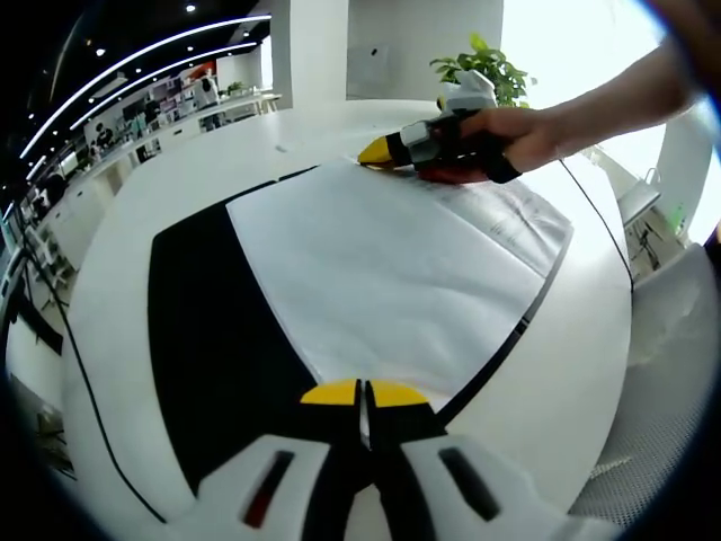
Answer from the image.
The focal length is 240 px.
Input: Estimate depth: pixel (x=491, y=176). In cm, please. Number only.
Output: 21.9
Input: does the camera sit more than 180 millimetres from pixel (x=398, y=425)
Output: nope
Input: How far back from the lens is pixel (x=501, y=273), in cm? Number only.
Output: 17.2
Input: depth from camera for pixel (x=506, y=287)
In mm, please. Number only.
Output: 162
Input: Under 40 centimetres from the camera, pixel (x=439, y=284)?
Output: yep
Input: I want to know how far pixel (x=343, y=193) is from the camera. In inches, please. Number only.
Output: 9.8
